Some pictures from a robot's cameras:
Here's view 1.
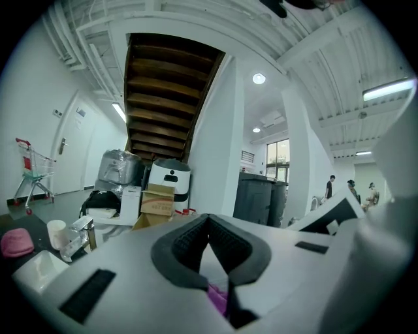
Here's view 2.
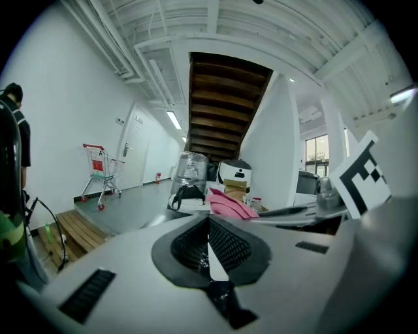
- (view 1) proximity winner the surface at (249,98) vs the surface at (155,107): the surface at (155,107)
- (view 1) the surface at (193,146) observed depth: 2.1 m
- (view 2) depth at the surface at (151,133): 2.7 m
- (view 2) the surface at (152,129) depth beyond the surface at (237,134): 0.5 m
